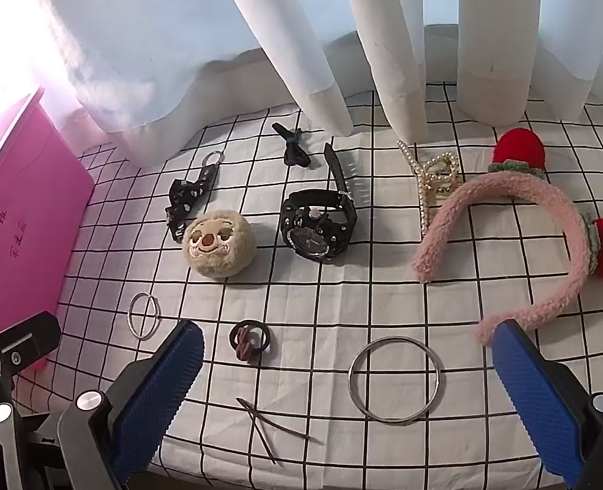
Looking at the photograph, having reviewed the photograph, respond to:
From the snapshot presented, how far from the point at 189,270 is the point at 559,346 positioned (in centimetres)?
35.9

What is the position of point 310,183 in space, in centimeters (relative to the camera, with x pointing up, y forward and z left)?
(6.5, 38.1, -0.9)

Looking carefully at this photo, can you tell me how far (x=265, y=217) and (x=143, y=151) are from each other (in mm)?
219

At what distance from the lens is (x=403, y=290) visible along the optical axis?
0.981 ft

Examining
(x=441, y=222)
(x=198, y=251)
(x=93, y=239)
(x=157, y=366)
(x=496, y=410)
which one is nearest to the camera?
(x=157, y=366)

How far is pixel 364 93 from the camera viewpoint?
43.6cm

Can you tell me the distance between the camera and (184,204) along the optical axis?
1.311ft

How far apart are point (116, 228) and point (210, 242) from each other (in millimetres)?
192

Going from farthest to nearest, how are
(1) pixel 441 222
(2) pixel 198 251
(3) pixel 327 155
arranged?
(3) pixel 327 155 > (2) pixel 198 251 > (1) pixel 441 222

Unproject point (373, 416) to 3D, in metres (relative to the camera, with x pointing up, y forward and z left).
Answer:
(-0.133, 0.254, -0.052)

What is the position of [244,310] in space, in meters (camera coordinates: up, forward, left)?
(-0.061, 0.330, 0.053)

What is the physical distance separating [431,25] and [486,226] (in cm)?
24.1

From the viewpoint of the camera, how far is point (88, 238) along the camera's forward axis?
0.444 m

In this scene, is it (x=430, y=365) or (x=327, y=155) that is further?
(x=327, y=155)

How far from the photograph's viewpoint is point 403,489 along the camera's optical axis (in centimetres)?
22.1

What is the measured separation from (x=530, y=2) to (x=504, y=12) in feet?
0.099

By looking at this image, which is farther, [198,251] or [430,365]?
[198,251]

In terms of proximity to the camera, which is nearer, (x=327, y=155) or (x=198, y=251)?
(x=198, y=251)

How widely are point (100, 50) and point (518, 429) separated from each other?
0.548 meters

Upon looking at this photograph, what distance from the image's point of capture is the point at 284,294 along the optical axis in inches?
12.85

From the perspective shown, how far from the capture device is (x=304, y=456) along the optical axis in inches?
9.95

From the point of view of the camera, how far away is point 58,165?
16.21 inches

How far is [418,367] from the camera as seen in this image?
26.4cm
